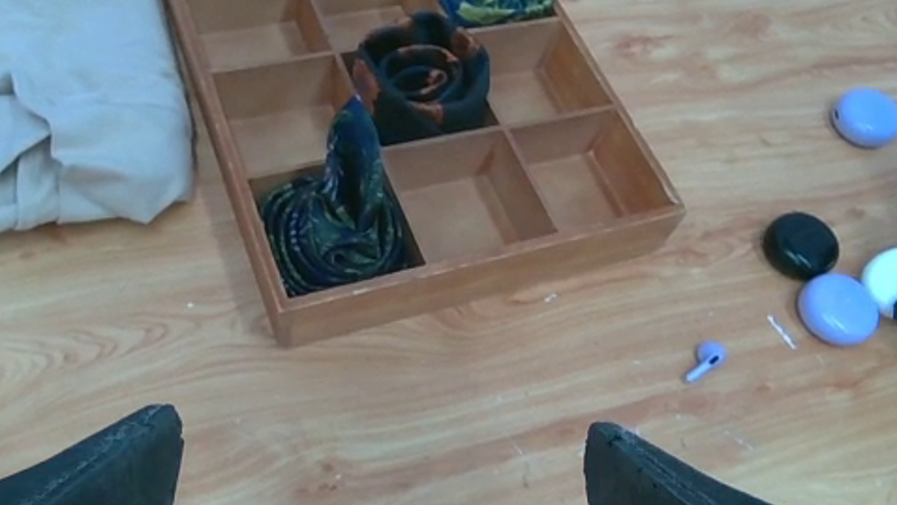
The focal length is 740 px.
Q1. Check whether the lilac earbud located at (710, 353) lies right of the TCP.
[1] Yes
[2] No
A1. 1

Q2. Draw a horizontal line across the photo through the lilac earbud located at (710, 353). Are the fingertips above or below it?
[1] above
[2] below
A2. 2

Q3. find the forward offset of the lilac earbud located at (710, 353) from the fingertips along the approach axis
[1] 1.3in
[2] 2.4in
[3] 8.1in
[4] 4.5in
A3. 3

